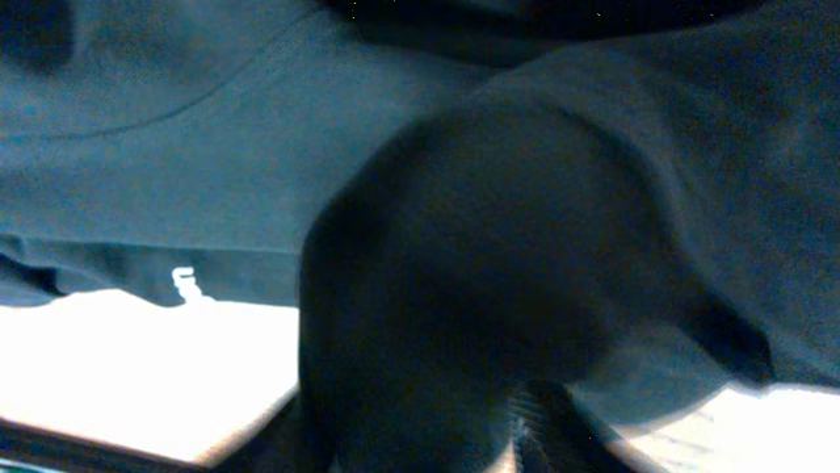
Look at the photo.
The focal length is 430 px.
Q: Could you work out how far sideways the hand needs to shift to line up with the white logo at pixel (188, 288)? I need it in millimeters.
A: Approximately 103mm left.
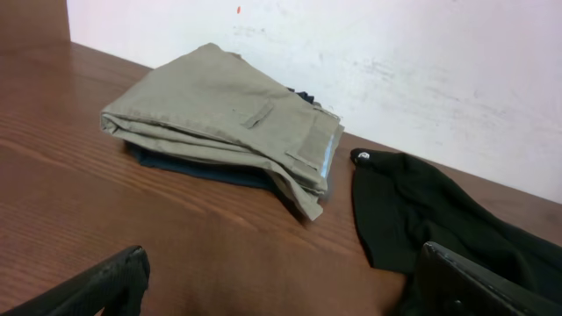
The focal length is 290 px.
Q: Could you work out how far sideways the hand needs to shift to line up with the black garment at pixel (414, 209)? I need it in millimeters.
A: Approximately 193mm right.
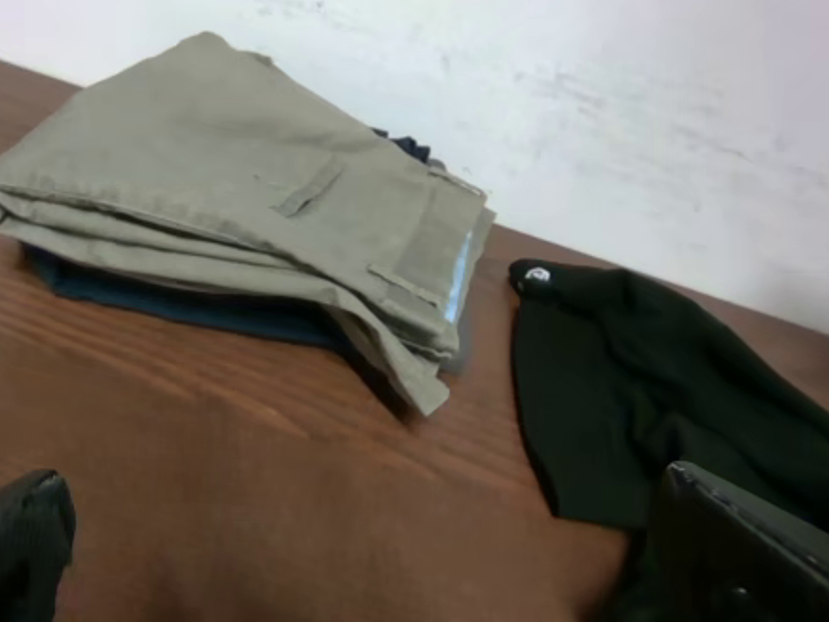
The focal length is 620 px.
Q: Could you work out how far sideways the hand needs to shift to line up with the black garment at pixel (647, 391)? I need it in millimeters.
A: Approximately 193mm right.
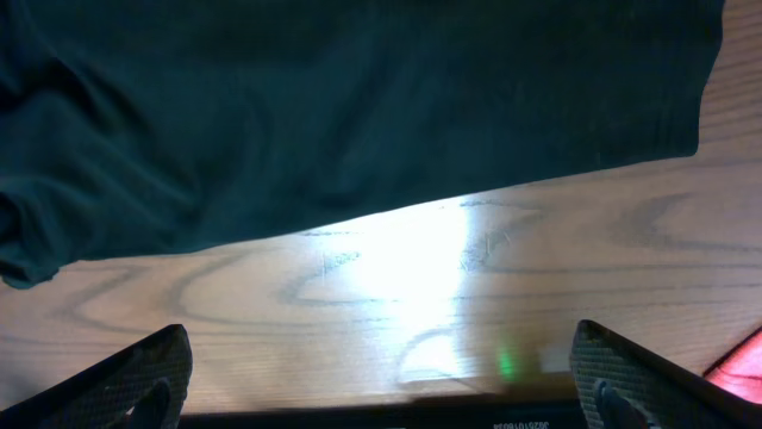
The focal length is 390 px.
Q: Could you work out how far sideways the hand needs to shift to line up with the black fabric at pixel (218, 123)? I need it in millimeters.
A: Approximately 83mm left.
